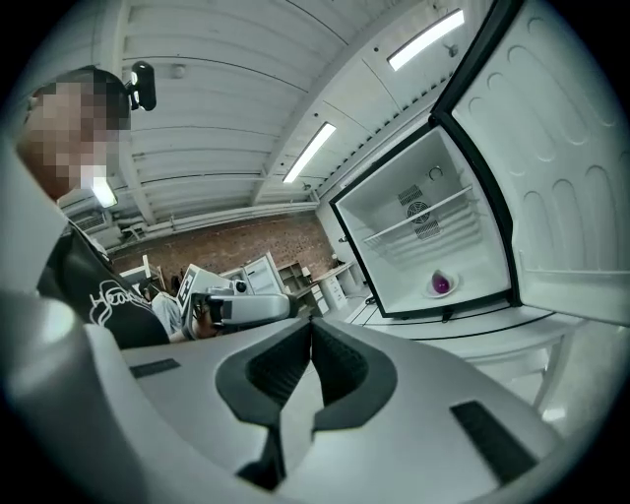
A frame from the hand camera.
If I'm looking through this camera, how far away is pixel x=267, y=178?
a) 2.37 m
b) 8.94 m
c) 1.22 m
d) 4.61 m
a
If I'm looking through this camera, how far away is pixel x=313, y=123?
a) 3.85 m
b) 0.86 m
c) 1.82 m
c
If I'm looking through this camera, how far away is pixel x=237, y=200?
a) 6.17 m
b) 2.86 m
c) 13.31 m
b
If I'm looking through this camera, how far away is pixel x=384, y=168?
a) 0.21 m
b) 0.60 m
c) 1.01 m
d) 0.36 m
d
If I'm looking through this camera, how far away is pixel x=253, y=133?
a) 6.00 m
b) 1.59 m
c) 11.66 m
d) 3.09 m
b
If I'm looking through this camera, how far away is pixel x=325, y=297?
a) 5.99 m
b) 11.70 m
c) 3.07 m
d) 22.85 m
c
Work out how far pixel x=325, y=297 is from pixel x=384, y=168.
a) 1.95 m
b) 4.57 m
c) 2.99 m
c
